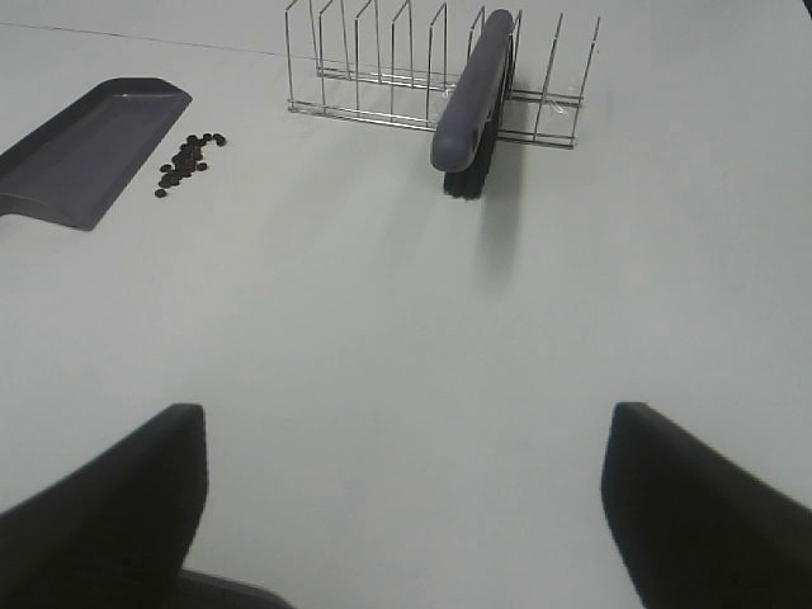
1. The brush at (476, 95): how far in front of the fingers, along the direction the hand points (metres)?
That'd be 0.360 metres.
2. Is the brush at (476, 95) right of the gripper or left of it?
Hmm, right.
